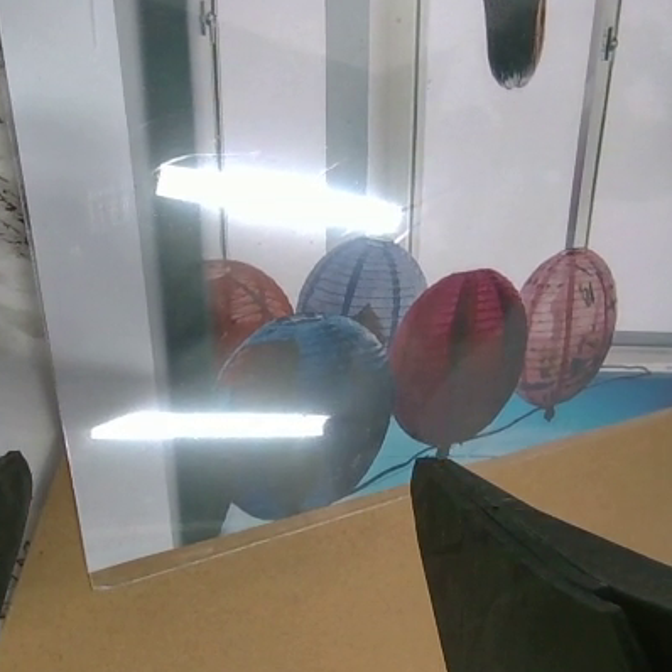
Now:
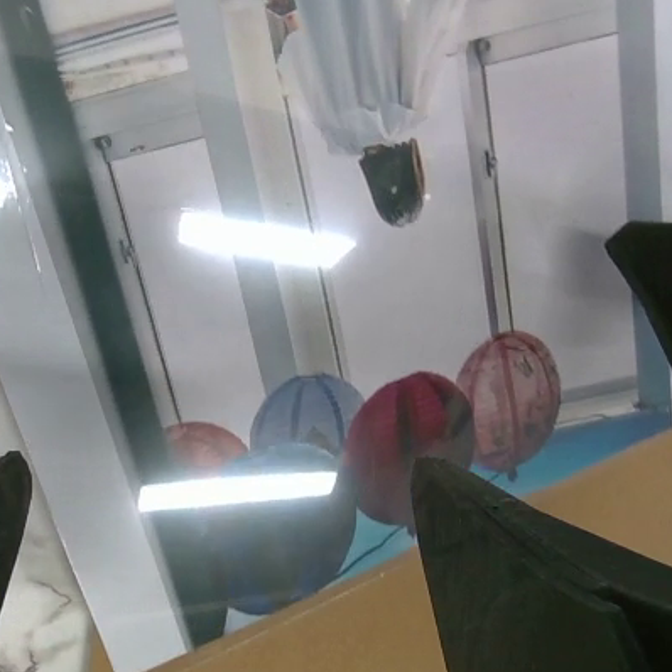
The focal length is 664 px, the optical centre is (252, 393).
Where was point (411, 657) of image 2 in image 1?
hidden
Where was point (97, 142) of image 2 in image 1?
out of view
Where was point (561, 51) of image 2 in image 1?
out of view
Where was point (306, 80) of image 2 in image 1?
out of view
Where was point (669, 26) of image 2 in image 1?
out of view
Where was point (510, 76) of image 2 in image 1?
out of view
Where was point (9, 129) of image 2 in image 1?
out of view
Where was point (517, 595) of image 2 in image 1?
on the gripper
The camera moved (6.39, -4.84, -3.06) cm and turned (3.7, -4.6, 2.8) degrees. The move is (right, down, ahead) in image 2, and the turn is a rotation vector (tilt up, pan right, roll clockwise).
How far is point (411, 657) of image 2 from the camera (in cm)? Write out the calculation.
Same point in image 1: hidden, so can't triangulate
Depth by eye ≈ 28.5 cm
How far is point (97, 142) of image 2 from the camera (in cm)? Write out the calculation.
Same point in image 1: out of view, so can't triangulate
Depth by eye ≈ 19.9 cm
